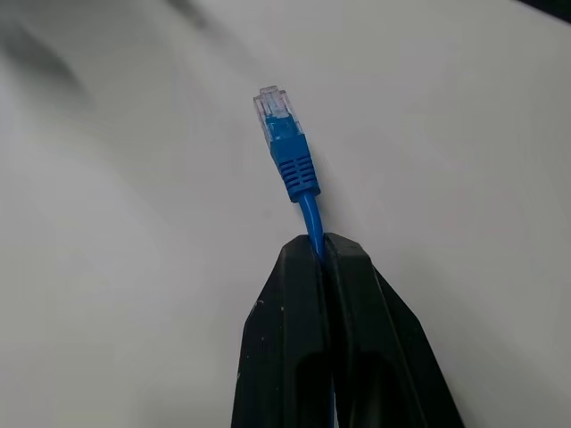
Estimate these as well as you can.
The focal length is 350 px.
Now determine: the spot at pixel 348,329 or the spot at pixel 232,65, which is farther from the camera? Reply in plain English. Out of the spot at pixel 348,329 and the spot at pixel 232,65, the one further from the camera is the spot at pixel 232,65.
Which is nearest the camera out of the spot at pixel 382,293 and the spot at pixel 291,187? Reply in plain English. Of the spot at pixel 382,293 and the spot at pixel 291,187, nearest the camera position is the spot at pixel 382,293.
How far into the scene is the spot at pixel 325,295, counting from the camera? Reply in plain English. The spot at pixel 325,295 sits 0.078m from the camera.
Depth to the spot at pixel 287,292, please. Reply in plain English. The spot at pixel 287,292 is at a depth of 0.068m.
